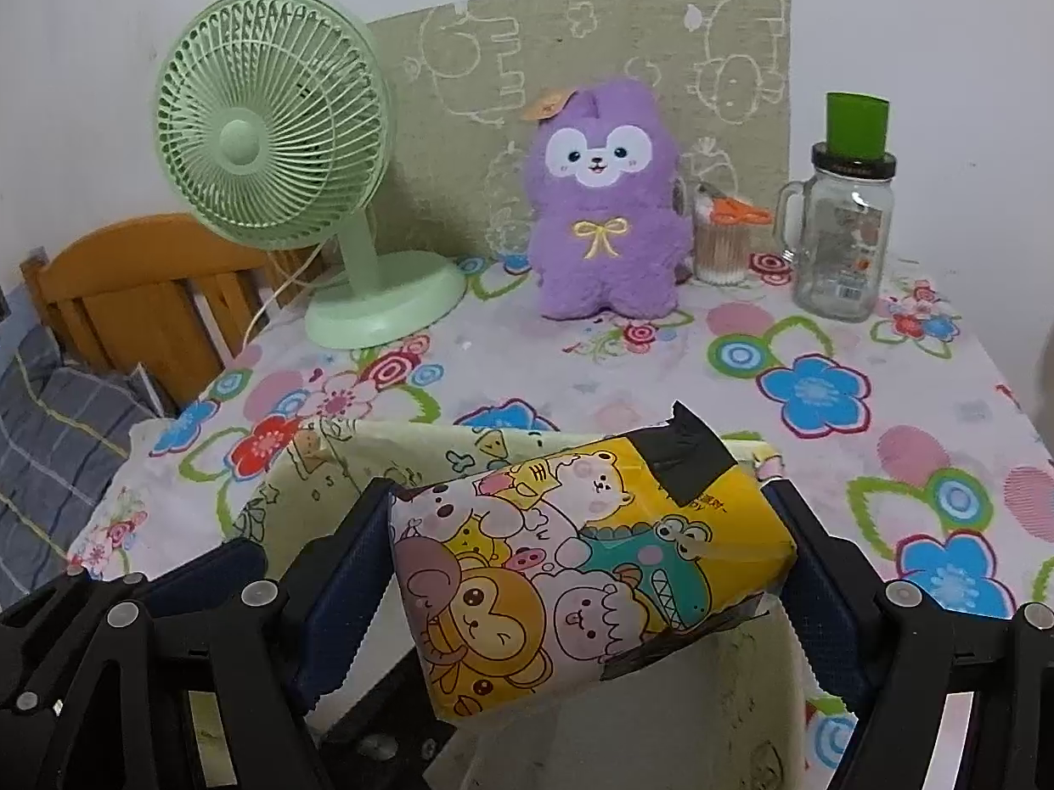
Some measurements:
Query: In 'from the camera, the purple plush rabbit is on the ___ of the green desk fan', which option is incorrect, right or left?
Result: left
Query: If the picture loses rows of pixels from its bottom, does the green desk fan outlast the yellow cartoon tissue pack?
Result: yes
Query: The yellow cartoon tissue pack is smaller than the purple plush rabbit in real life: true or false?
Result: true
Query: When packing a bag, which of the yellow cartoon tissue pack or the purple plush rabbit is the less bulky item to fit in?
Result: the yellow cartoon tissue pack
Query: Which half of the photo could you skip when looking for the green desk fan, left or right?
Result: right
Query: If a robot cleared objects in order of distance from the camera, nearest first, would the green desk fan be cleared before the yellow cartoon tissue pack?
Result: no
